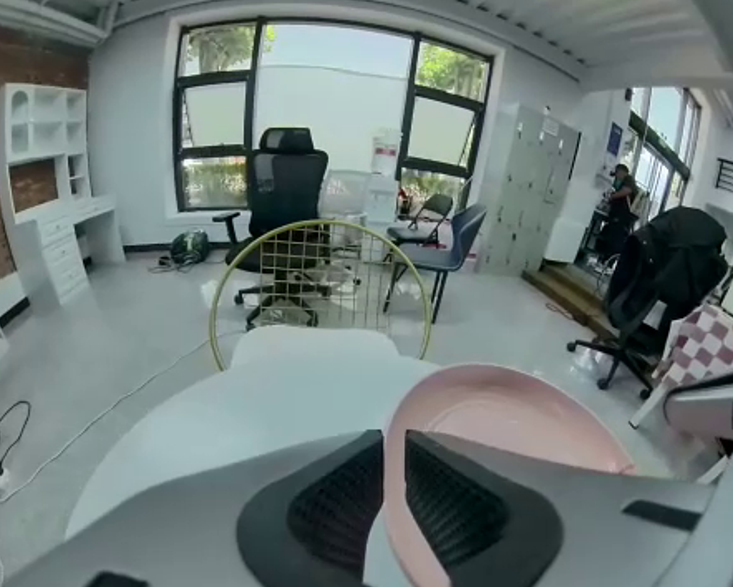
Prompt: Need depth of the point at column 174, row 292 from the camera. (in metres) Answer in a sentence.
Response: The point at column 174, row 292 appears at a camera distance of 1.73 meters.

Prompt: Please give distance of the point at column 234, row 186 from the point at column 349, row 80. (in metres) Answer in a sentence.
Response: The estimated distance from the point at column 349, row 80 to the point at column 234, row 186 is 1.70 meters.

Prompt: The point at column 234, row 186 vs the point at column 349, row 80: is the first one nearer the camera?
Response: no

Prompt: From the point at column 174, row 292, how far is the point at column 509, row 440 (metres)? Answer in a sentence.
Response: The distance separating the point at column 174, row 292 and the point at column 509, row 440 is roughly 2.24 meters.

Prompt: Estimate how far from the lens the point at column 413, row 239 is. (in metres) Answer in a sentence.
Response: Along the camera's viewing axis, the point at column 413, row 239 is 2.12 meters out.

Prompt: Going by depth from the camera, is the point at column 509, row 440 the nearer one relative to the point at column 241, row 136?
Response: yes

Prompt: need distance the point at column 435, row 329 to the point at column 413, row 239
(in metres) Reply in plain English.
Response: Straight-line distance, the point at column 435, row 329 to the point at column 413, row 239: 0.88 meters.

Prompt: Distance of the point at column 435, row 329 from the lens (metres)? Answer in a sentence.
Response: The z-distance from the camera to the point at column 435, row 329 is 1.58 meters.

